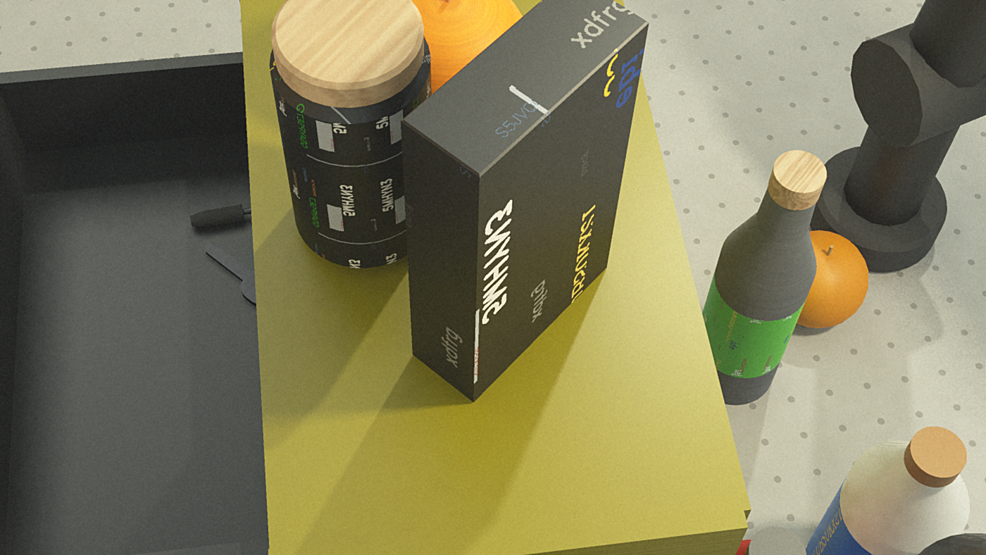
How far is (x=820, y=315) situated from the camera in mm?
960

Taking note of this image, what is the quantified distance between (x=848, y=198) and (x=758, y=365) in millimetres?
172

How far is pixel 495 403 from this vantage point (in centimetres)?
62.1

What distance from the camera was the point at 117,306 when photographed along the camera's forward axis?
75.1 centimetres

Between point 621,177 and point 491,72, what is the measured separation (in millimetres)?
116

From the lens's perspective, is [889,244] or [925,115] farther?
[889,244]

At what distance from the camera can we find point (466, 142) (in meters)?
0.48

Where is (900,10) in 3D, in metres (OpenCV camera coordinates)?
(0.343, -0.224, 1.168)

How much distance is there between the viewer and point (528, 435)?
613 millimetres

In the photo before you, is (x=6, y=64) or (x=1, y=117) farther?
(x=6, y=64)

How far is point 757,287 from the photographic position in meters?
0.84

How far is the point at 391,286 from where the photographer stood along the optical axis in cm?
65.3

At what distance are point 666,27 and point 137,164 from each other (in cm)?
51.4

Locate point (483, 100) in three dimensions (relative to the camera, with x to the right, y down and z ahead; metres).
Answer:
(-0.003, -0.063, 0.495)

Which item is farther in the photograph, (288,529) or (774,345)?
(774,345)

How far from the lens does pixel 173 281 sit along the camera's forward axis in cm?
76.0

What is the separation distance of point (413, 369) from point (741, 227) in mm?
298
